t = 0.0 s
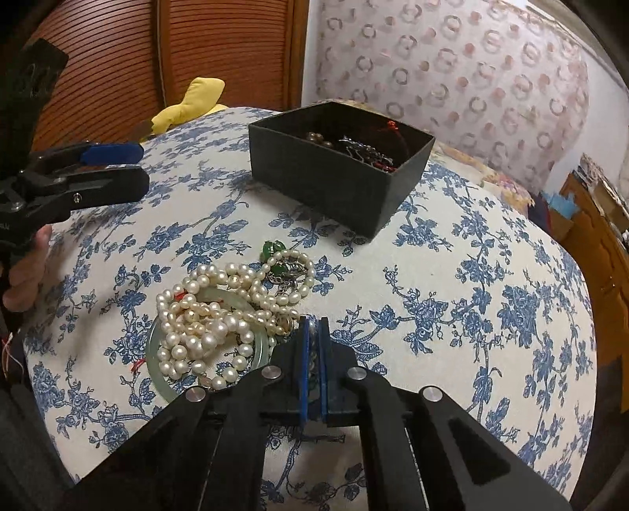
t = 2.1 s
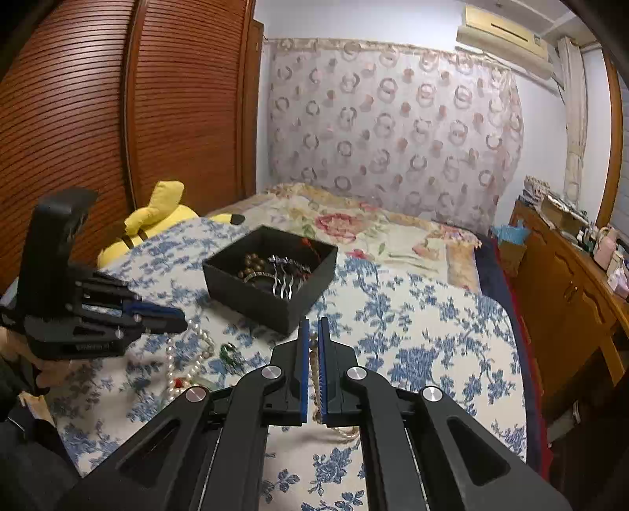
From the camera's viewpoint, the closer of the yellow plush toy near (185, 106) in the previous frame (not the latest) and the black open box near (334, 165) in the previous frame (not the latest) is the black open box.
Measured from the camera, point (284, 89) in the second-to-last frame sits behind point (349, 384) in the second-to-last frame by 100 cm.
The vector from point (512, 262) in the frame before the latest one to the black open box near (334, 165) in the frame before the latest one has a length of 19 cm.
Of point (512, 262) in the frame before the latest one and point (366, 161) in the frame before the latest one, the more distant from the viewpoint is point (366, 161) in the frame before the latest one.
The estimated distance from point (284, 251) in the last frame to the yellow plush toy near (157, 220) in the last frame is 54 cm.
